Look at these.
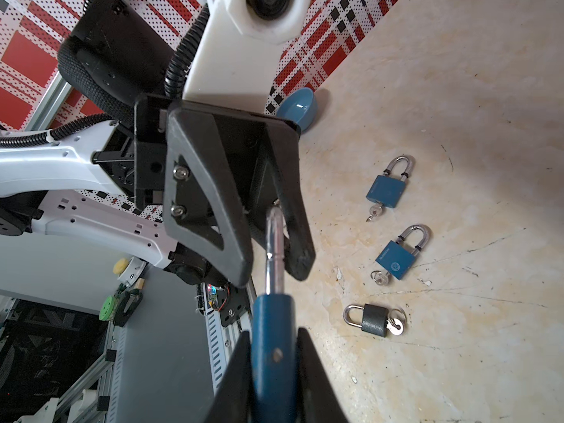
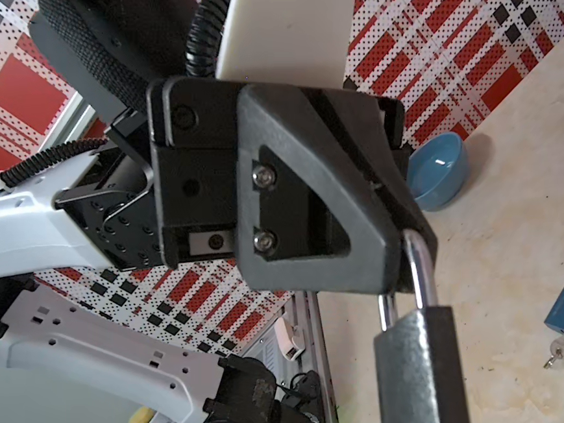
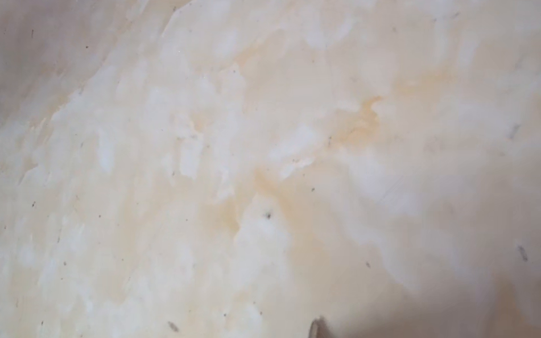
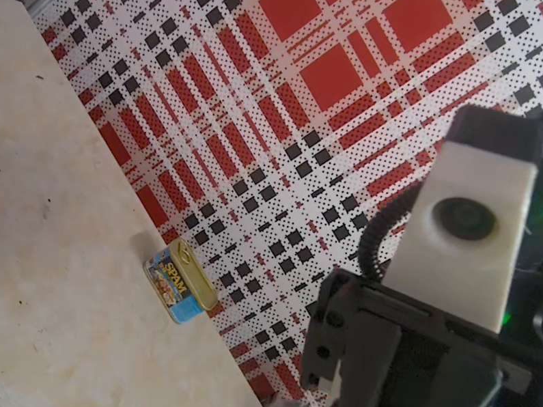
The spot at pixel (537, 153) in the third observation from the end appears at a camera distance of 49 centimetres.
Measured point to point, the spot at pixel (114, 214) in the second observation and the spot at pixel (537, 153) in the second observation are 46 centimetres apart.
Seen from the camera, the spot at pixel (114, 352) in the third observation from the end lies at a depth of 44 centimetres.
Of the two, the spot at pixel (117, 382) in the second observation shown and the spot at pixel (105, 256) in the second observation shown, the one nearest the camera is the spot at pixel (105, 256) in the second observation shown.
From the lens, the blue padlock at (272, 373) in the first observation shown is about 7 centimetres away.
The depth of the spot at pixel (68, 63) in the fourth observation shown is 76 centimetres.
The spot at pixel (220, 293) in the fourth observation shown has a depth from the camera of 77 centimetres.
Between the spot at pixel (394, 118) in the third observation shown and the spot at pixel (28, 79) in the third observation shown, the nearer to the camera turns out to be the spot at pixel (394, 118) in the third observation shown.
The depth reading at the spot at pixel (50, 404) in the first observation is 77 centimetres.
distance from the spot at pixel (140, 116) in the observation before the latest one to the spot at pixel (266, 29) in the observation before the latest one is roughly 7 centimetres
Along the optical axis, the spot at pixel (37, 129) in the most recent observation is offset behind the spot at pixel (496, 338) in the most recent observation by 37 centimetres.
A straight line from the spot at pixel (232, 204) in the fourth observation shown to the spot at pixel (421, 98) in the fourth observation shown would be 32 centimetres long.
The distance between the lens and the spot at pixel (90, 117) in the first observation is 27 centimetres.
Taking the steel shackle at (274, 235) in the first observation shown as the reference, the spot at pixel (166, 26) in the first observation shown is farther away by 43 centimetres.
